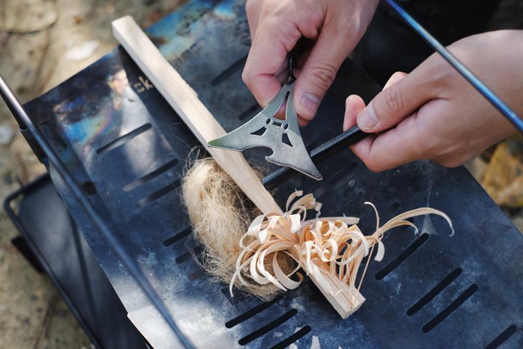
Q: From the camera's point of view, is the ventilation slot located at (268, 327) more than 20 centimetres away? Answer yes or no.
A: Yes.
Q: What's the camera's distance to the spot at (149, 212)? No need to be exact. Reply in plain English.
A: Measured from the camera, the spot at (149, 212) is 49 centimetres away.
Q: What's the camera depth reading for the wooden stick located at (191, 110)? No need to be exact. Reply in plain English.
A: The wooden stick located at (191, 110) is at a depth of 50 centimetres.
Q: Distance from the ventilation slot located at (268, 327) to the wooden stick located at (191, 110)? No need to be exact. Reply in plain English.
A: The 3D distance between the wooden stick located at (191, 110) and the ventilation slot located at (268, 327) comes to 15 centimetres.
